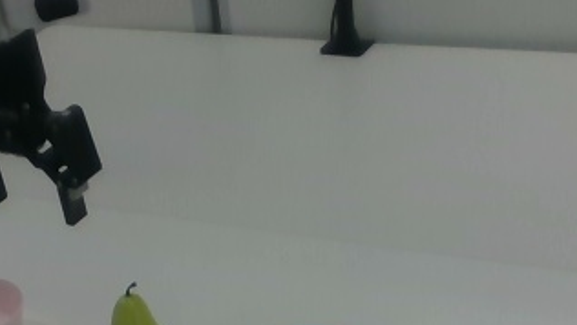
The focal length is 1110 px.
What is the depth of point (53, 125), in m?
0.859
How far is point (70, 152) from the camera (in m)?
0.869
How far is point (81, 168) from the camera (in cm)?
87.9
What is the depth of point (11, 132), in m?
0.884
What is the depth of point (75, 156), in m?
0.873
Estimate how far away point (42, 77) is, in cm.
88.1
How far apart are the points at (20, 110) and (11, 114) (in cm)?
1.2
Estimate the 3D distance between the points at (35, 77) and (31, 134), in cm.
4.5
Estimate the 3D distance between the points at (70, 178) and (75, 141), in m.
0.032
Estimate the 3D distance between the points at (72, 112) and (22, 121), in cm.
4.2
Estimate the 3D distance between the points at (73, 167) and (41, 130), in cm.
4.0
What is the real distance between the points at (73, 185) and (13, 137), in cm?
6.1
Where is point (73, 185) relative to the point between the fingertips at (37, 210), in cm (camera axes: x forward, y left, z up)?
-5.9, -3.8, 1.7
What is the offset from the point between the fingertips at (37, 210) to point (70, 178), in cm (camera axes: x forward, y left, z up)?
-7.0, -3.6, 2.2
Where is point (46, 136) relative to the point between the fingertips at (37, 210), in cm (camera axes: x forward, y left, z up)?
-5.6, -1.5, 5.7
